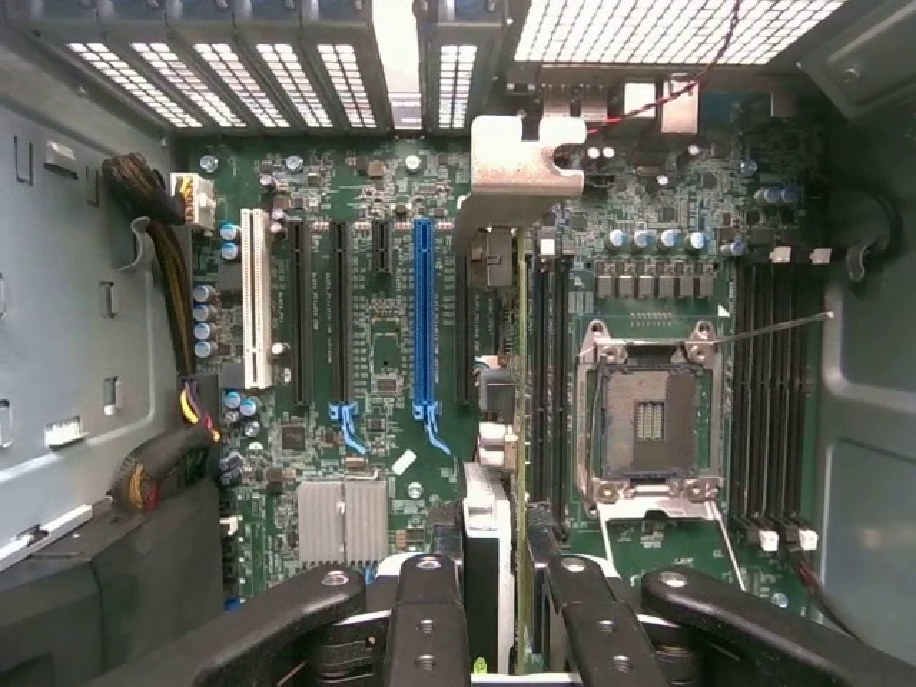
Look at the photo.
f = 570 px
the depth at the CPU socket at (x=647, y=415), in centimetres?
about 28.9 cm
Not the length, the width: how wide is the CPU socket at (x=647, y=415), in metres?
about 0.077 m
